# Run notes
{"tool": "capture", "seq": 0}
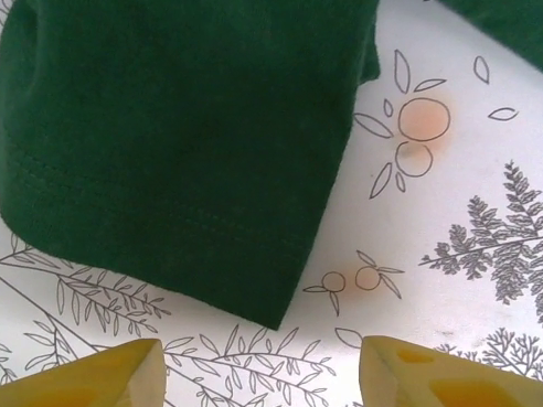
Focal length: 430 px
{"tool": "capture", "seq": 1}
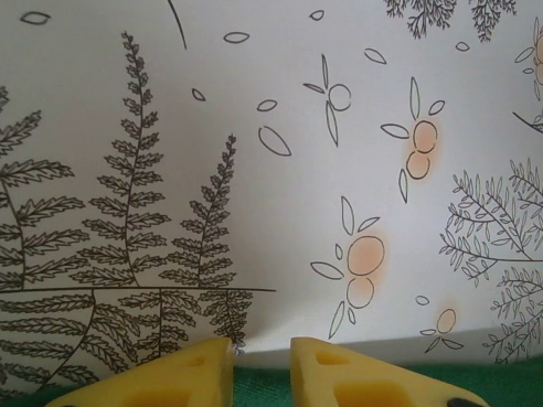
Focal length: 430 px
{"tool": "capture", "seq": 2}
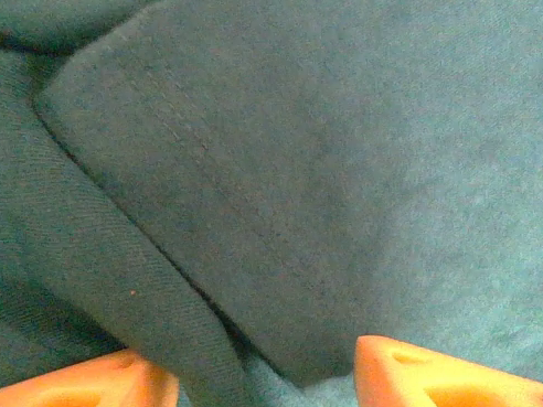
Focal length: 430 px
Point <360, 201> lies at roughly 103 mm from the camera.
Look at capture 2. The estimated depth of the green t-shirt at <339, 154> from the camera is 100 mm.
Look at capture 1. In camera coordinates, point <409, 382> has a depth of 71 mm.
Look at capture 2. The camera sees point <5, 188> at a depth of 73 mm.
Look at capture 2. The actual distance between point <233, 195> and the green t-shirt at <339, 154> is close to 27 mm.
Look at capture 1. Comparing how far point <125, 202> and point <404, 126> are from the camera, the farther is point <404, 126>.
